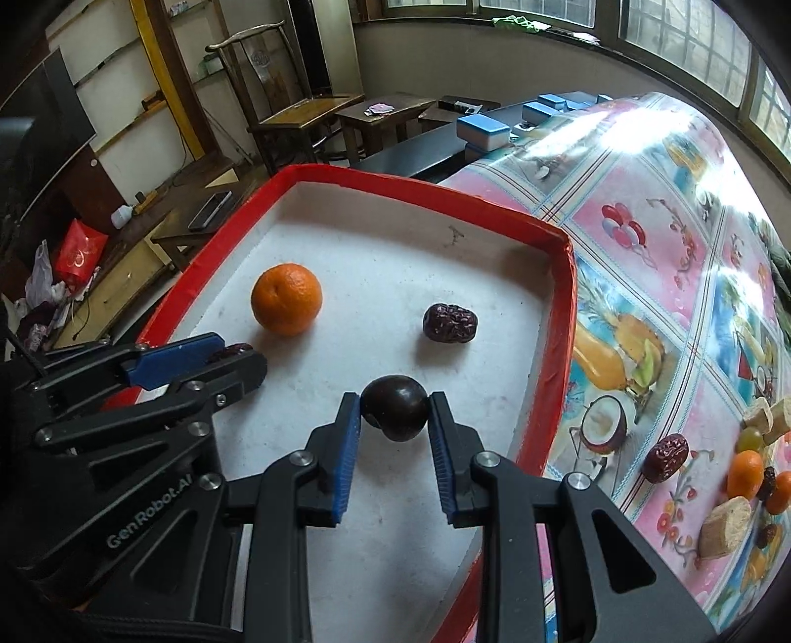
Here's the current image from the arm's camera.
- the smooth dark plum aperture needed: 2.7 cm
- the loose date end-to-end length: 2.6 cm
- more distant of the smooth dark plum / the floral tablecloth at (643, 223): the floral tablecloth
